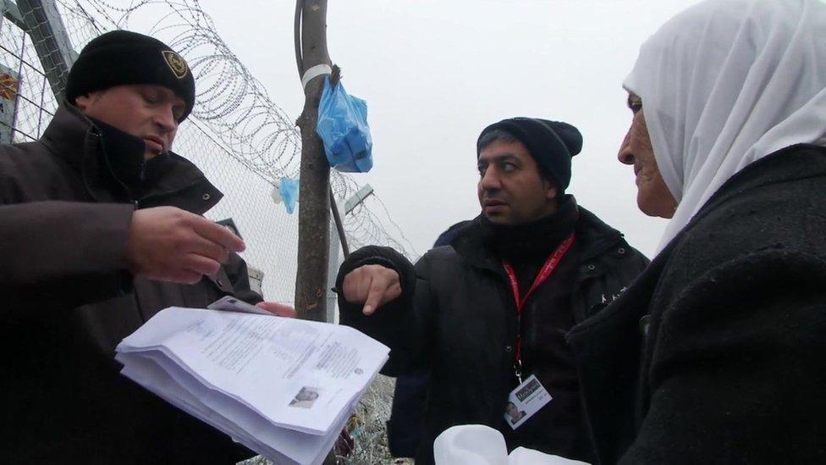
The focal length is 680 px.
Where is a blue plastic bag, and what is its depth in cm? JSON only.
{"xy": [344, 130], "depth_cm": 158.4}
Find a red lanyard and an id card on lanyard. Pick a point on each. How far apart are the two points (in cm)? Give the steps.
Red lanyard: at (533, 287), depth ≈ 150.4 cm
Id card on lanyard: at (531, 385), depth ≈ 139.1 cm
Gap in the image plane ≈ 19.4 cm
Depth gap = 150.4 − 139.1 = 11.3 cm
Total distance = √(gap in the image plane² + depth gap²) = √(19.4² + 11.3²) = 22.5 cm
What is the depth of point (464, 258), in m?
1.60
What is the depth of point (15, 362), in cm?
89.9
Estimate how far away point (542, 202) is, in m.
1.69
